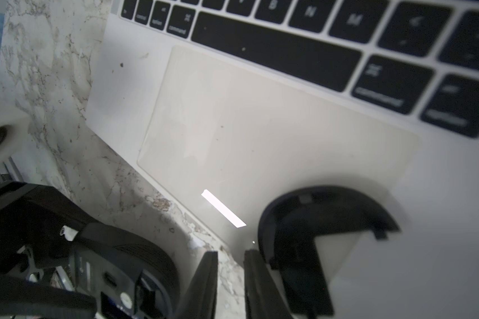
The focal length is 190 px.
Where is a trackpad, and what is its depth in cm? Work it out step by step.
Pixel: (244, 139)
Edges: (234, 257), (298, 89)
Span in the image = sqrt((298 - 234)^2 + (257 - 89)^2) = 180 px
Real span: about 8.8 cm
Distance = focal length * real span / span in the image = 190 * 8.8 / 180 = 9.3 cm
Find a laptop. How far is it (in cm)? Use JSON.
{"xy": [259, 93], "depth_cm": 9.7}
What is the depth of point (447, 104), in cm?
6.4
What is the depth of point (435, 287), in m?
0.066
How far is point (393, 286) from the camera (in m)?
0.072
